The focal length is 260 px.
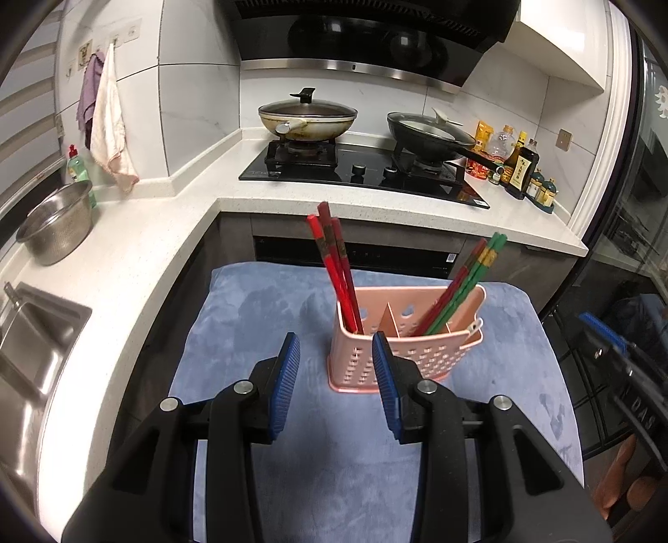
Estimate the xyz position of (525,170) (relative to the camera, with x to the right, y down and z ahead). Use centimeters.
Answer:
(76.2, -40.4, 75.9)

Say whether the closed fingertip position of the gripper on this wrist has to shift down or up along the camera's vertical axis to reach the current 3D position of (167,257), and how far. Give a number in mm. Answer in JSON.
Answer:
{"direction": "up", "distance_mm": 60}

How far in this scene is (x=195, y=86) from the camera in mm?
518

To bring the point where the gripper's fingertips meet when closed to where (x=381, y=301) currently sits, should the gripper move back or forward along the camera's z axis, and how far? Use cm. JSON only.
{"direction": "forward", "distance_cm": 15.5}

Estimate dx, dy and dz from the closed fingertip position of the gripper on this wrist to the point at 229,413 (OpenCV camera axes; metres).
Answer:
(-0.032, 0.008, -0.066)

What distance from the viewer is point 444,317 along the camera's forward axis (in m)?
0.27

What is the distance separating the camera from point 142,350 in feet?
1.01

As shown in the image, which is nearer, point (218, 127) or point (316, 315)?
point (316, 315)

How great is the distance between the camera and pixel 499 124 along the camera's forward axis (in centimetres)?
89.8

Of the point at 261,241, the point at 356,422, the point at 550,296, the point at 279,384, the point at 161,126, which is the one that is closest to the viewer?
the point at 279,384

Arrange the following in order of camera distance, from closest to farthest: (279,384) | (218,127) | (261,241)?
(279,384)
(261,241)
(218,127)

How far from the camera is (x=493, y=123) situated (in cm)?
90.2

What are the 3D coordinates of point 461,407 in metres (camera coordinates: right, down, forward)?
(0.041, 0.044, 0.068)

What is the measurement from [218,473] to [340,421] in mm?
290

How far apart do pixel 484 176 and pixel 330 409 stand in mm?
1077

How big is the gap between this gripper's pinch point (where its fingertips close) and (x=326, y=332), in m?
0.27

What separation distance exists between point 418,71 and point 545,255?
0.84m

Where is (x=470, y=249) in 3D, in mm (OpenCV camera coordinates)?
(407, -65, 693)

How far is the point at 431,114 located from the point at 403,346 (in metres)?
1.08

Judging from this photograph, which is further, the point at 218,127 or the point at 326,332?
the point at 218,127

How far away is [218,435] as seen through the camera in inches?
2.18

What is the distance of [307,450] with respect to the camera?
259 millimetres

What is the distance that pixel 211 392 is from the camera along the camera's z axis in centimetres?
29.6

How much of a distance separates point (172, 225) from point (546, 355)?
83.2 cm

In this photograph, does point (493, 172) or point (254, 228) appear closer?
point (254, 228)

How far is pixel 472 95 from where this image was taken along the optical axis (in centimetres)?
82.5

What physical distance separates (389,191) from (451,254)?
26.3cm
